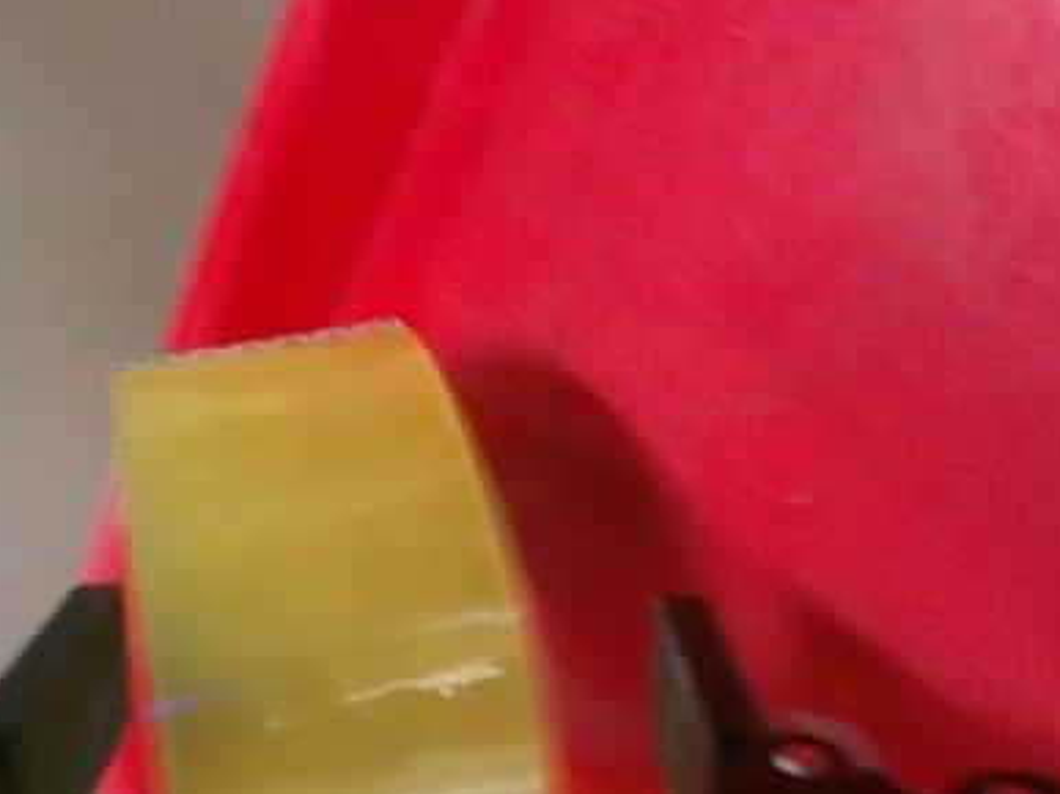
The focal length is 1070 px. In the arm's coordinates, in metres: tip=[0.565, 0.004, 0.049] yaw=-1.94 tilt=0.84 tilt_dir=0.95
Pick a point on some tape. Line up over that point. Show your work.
Tape: pixel (328, 625)
Going straight down, the gripper lands at: (605, 574)
Offset right in the picture ≈ 0.024 m, ignoring height (the point only appears left of the landing spot because of the viewpoint)
Offset up in the picture ≈ 0.011 m, ignoring height (the point only appears below the landing spot because of the viewpoint)
Picture right, in the arm's axes = (cos(yaw), sin(yaw)) = (cos(-1.94), sin(-1.94)) = (-0.361, -0.933)
Picture up, in the arm's axes = (-sin(yaw), cos(yaw)) = (0.933, -0.361)
Move = offset right × picture right + offset up × picture up = 0.024 × (-0.361, -0.933) + 0.011 × (0.933, -0.361) = (0.002, -0.026) m
Goal = tip + move = (0.565, 0.004) + (0.002, -0.026) = (0.567, -0.022) m
Length of the move = √(0.002² + (-0.026)²) = 0.026 m
Lined up to begin with (within 0.02 m)? 0.026 ≥ 0.02, so no
